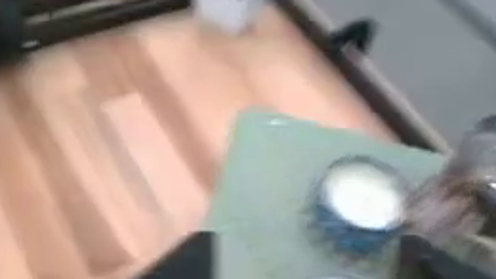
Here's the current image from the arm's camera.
Moving the blue-patterned candle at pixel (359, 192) the greatest distance sideways to touch a side border, which border, left or right, would it touch?
Left
The blue-patterned candle lands on which side, left or right, if the image is flipped top-to-bottom?
Right
